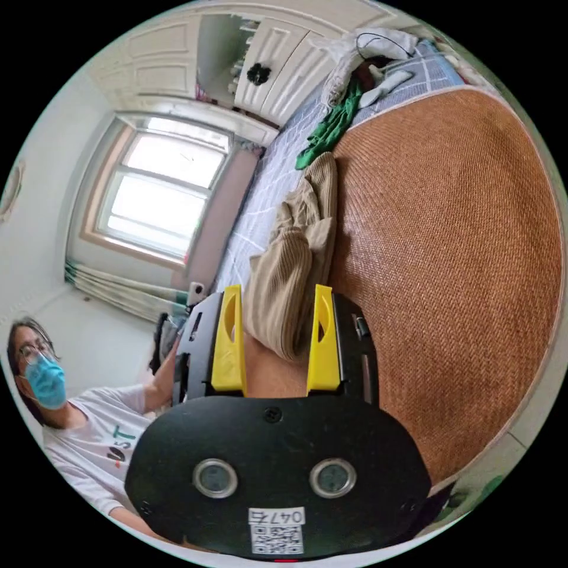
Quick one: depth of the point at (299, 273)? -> 24 cm
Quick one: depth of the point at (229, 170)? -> 175 cm
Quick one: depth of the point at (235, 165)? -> 174 cm
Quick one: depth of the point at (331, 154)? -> 32 cm
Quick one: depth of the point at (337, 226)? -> 29 cm
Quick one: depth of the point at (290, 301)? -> 23 cm
